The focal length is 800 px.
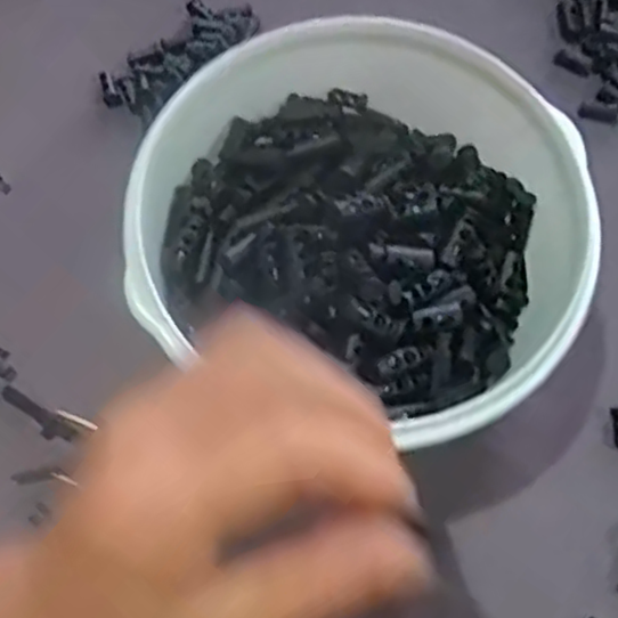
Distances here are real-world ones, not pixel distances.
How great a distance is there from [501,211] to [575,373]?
76 millimetres

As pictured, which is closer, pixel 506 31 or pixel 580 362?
pixel 580 362

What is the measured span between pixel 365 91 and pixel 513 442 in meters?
0.159

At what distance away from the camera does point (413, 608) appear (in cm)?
30.9

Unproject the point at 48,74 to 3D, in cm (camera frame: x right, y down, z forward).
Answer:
(-12.6, -11.3, 38.2)

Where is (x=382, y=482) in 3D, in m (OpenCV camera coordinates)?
(0.018, 0.043, 0.195)

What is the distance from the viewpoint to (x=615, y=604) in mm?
310

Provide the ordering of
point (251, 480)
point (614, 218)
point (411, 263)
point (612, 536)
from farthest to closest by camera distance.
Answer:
point (614, 218)
point (612, 536)
point (411, 263)
point (251, 480)

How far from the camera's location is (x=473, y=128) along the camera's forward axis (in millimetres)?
338

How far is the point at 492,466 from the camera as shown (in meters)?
0.328

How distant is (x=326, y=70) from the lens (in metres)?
0.329

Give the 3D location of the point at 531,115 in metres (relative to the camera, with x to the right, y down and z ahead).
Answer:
(0.082, -0.071, 0.300)

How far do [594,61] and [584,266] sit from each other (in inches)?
6.08

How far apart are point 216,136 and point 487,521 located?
7.49 inches

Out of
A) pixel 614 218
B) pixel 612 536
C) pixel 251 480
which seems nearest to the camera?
pixel 251 480

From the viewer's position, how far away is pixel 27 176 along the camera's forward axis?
367 millimetres

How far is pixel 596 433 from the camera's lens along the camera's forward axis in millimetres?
332

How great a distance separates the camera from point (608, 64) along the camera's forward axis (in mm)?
387

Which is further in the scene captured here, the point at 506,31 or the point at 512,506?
the point at 506,31

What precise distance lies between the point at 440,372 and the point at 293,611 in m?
0.121

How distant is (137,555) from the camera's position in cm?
18.3

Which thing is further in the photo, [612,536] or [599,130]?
[599,130]

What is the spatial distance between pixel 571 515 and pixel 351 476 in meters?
0.166
